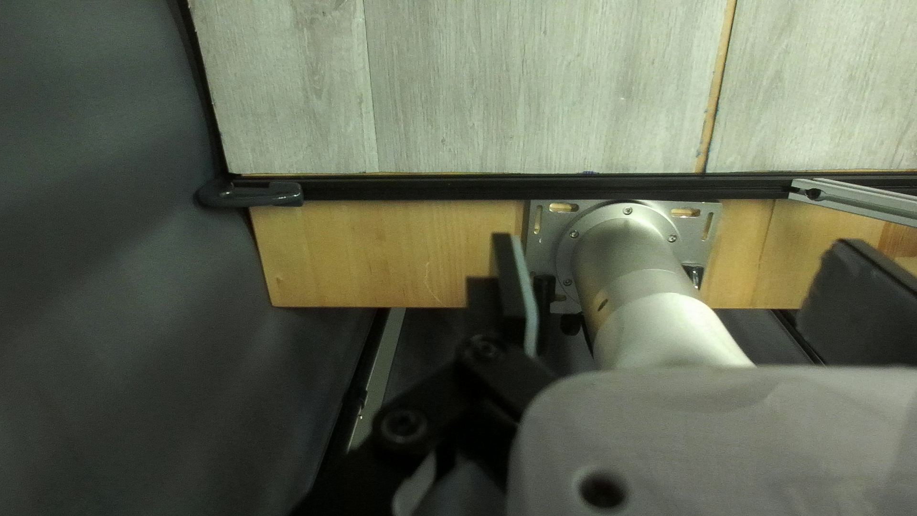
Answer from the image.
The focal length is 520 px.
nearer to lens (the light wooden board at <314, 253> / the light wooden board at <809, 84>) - the light wooden board at <809, 84>
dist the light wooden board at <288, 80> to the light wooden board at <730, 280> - 48 cm
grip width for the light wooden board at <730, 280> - 5 cm
